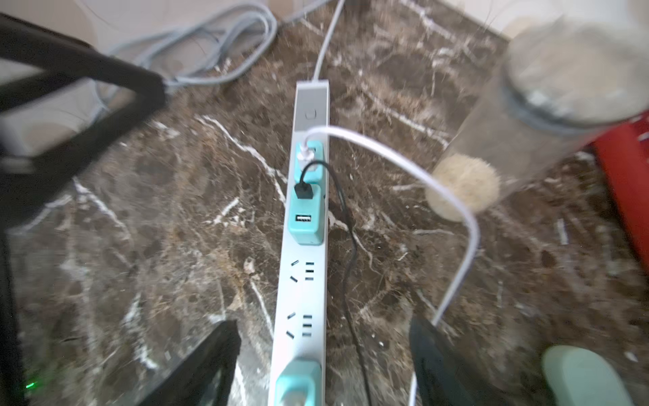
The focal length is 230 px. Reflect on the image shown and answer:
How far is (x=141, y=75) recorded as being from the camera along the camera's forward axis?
0.11 metres

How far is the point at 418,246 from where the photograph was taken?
0.792ft

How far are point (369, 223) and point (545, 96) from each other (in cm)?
16.9

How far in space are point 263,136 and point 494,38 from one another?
0.38 metres

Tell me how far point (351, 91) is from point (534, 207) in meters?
0.26

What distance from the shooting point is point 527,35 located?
0.421ft

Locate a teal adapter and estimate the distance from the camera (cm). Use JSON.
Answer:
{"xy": [305, 217], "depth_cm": 17.9}

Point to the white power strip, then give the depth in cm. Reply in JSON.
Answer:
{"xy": [302, 280], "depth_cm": 20.6}

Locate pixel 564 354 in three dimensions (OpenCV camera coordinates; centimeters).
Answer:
(19.1, 11.3, 17.9)

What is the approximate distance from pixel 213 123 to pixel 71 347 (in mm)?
280

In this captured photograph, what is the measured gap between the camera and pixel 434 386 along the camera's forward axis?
0.08 metres

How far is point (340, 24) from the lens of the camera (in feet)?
1.27

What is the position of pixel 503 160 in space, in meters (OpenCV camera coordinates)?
(0.123, -0.026, 0.155)

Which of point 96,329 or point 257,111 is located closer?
point 96,329

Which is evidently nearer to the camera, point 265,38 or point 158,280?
point 158,280

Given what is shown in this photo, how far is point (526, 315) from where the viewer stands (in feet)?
0.69

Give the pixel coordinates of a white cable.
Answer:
(414, 168)

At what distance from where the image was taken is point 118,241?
0.889 ft

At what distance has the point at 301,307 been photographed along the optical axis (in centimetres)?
19.8

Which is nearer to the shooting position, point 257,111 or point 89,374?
point 89,374
